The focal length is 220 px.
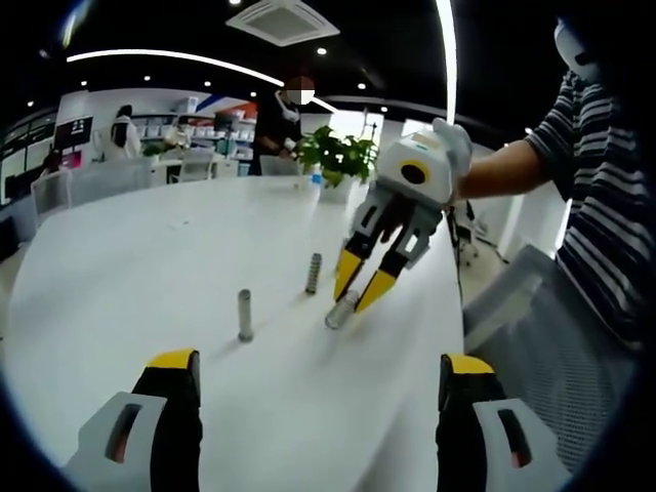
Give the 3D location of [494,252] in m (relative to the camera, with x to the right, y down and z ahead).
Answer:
(3.911, -0.022, 3.861)

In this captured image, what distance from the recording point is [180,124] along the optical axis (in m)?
3.15

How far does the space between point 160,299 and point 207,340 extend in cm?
9.5

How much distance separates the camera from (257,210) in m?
0.60

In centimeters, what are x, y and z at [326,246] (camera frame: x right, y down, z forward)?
(0.4, -1.5, 45.0)

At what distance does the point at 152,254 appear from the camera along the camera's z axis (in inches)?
11.32

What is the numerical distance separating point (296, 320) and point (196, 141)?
4.91 meters

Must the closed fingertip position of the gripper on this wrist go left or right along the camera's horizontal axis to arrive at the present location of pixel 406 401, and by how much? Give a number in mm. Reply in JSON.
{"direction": "right", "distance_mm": 73}

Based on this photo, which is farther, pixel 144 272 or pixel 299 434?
pixel 144 272

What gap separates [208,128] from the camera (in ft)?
11.99

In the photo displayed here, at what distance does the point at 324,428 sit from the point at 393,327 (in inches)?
6.30

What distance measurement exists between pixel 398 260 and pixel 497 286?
0.742 ft

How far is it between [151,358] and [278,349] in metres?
0.13

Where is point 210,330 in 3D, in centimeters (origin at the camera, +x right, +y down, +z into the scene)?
(-11.9, 8.0, 19.4)

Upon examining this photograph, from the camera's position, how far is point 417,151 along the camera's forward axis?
152mm

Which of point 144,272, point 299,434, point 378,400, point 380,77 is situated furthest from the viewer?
point 380,77

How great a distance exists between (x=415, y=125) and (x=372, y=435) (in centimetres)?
545.8

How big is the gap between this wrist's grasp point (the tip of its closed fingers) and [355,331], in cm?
13.2

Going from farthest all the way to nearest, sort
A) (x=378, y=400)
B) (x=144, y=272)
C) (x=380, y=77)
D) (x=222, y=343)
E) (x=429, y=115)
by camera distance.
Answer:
(x=429, y=115) → (x=380, y=77) → (x=144, y=272) → (x=222, y=343) → (x=378, y=400)

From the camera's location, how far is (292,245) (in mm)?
424

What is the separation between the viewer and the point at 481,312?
0.28 metres

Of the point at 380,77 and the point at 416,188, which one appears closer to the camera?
the point at 416,188

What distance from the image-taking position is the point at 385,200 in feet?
0.70

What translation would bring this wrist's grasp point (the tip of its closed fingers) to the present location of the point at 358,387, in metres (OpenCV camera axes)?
(0.027, 0.064, 0.054)

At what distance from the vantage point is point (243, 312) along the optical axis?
0.18 metres

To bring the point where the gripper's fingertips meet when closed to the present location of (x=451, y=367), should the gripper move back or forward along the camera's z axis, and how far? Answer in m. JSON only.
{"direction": "back", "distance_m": 0.036}

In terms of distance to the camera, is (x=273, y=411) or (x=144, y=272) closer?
(x=273, y=411)
